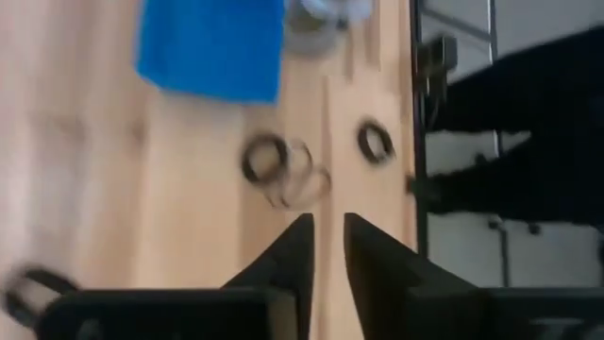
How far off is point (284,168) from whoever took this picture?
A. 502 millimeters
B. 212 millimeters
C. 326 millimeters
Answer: C
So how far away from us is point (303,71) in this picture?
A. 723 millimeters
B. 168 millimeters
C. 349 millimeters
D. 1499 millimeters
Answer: C
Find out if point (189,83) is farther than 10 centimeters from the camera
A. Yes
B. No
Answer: A
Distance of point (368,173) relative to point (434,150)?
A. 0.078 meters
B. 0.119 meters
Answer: B
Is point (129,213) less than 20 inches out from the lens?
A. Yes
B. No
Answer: A
